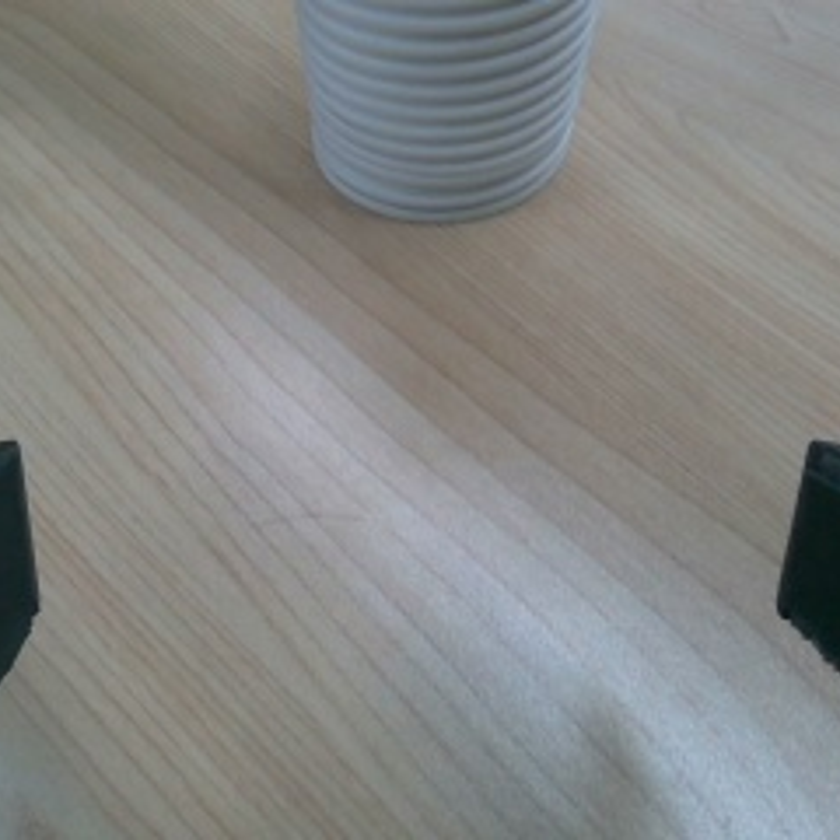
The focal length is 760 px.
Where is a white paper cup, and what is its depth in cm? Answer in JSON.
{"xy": [446, 78], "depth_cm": 16.6}
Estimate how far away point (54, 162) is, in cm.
22.9
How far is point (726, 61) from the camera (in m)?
0.227
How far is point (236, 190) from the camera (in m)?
0.215
